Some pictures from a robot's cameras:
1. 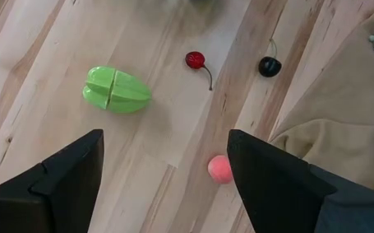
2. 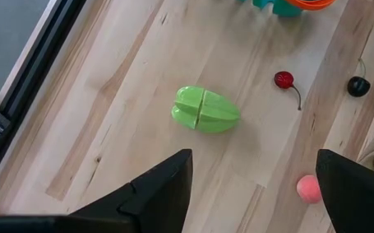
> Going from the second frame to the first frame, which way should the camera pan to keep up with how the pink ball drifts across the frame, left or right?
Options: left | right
left
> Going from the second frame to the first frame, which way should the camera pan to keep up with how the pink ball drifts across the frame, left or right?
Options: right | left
left
